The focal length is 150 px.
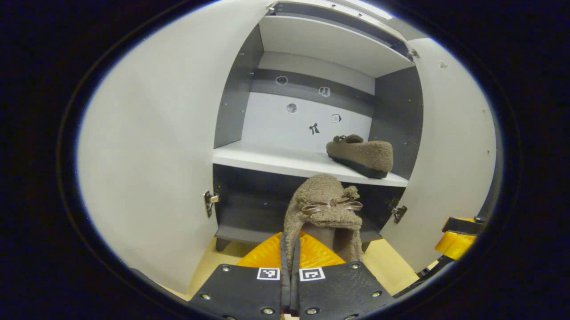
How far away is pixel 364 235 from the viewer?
30.1 cm

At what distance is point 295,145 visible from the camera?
1.690 feet

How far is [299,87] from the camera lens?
0.45 metres

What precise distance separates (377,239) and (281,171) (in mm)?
361

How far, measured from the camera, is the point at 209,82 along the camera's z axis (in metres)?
0.16

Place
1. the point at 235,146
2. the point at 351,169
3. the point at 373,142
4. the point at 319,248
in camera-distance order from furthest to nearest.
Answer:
the point at 235,146 → the point at 351,169 → the point at 373,142 → the point at 319,248

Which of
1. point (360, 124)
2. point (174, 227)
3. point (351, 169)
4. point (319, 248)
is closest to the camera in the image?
point (319, 248)

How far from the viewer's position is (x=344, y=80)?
444mm

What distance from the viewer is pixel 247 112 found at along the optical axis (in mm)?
468

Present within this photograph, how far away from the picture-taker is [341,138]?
0.33 m

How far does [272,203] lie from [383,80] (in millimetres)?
698

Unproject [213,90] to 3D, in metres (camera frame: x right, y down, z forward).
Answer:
(-0.113, -0.127, 0.176)

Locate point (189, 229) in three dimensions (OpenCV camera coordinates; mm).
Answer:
(-144, 116, 156)

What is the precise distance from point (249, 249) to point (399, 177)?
1.598 feet

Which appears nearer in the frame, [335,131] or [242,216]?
[242,216]

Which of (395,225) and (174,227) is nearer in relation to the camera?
(174,227)

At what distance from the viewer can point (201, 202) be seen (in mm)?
199

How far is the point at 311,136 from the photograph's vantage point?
509 millimetres

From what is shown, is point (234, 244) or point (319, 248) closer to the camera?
point (319, 248)

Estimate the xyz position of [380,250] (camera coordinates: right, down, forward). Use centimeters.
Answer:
(36.6, 38.7, 34.6)

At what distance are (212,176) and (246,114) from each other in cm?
31.8

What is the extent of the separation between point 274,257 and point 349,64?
68.2cm

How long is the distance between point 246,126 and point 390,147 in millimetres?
449
